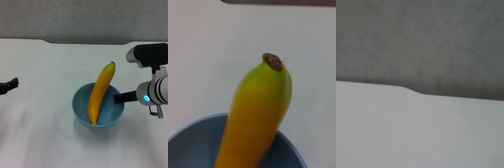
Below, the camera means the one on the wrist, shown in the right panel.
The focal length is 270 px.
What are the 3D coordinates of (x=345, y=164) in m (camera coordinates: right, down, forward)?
(-0.104, 0.113, 0.379)

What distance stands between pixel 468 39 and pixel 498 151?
0.20 meters

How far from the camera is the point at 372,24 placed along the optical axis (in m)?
0.44

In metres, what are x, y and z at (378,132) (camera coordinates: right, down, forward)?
(-0.067, 0.079, 0.436)

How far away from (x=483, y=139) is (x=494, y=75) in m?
0.14

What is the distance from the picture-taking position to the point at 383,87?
0.51m

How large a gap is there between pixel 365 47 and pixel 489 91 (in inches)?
10.74

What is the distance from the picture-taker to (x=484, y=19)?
46.1 cm

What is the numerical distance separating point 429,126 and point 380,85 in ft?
0.41

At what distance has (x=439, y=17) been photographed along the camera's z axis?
1.468 feet

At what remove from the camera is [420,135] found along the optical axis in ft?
1.48

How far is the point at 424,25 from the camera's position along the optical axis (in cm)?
45.3

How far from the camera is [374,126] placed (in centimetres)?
44.3

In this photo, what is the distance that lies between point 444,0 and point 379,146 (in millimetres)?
253

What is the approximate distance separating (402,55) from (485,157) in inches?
8.91

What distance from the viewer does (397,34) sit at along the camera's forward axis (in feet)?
1.51

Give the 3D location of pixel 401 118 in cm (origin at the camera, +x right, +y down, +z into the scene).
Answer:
(-3.3, 6.1, 46.8)

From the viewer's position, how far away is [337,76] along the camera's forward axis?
0.49 metres
